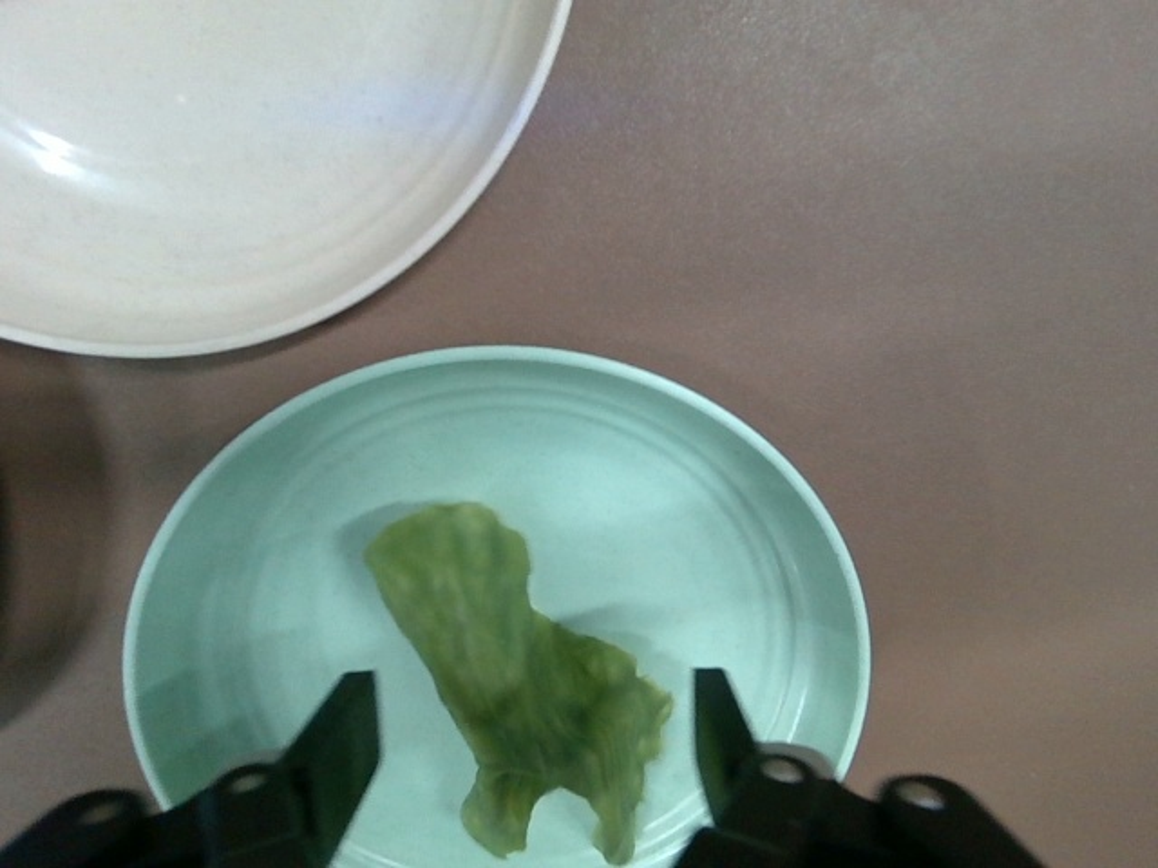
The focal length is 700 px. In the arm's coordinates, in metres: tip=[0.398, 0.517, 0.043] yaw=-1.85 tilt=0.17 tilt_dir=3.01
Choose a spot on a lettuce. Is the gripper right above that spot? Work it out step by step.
Lettuce: at (514, 680)
Where the gripper would land: (541, 588)
Offset right in the picture ≈ -0.008 m
Offset up in the picture ≈ -0.017 m
Picture right, in the arm's axes = (cos(yaw), sin(yaw)) = (cos(-1.85), sin(-1.85)) = (-0.276, -0.961)
Picture up, in the arm's axes = (-sin(yaw), cos(yaw)) = (0.961, -0.276)
Move = offset right × picture right + offset up × picture up = -0.008 × (-0.276, -0.961) + (-0.017) × (0.961, -0.276) = (-0.014, 0.012) m
Target = tip + move = (0.398, 0.517) + (-0.014, 0.012) = (0.384, 0.529) m
Distance to move = √((-0.014)² + 0.012²) = 0.018 m
Lined up (within 0.02 m)? 0.018 < 0.02, so yes
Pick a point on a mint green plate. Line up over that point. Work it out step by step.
Mint green plate: at (724, 525)
Where the gripper would land: (541, 588)
Offset right in the picture ≈ 0.054 m
Offset up in the picture ≈ 0.020 m
Picture right, in the arm's axes = (cos(yaw), sin(yaw)) = (cos(-1.85), sin(-1.85)) = (-0.276, -0.961)
Picture up, in the arm's axes = (-sin(yaw), cos(yaw)) = (0.961, -0.276)
Move = offset right × picture right + offset up × picture up = 0.054 × (-0.276, -0.961) + 0.020 × (0.961, -0.276) = (0.004, -0.057) m
Target = tip + move = (0.398, 0.517) + (0.004, -0.057) = (0.402, 0.460) m
Distance to move = √(0.004² + (-0.057)²) = 0.057 m
Lined up before moving (within 0.02 m)? 0.057 ≥ 0.02, so no
